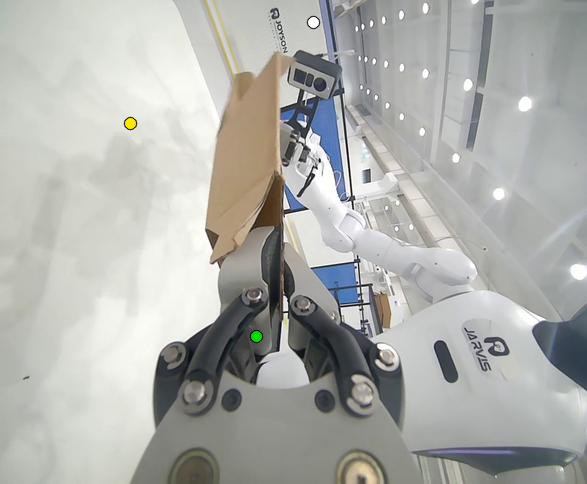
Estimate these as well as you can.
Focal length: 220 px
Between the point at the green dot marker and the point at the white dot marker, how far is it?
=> 304.7 centimeters.
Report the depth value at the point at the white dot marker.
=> 207.2 centimeters.
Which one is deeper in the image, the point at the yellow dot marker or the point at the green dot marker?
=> The point at the yellow dot marker.
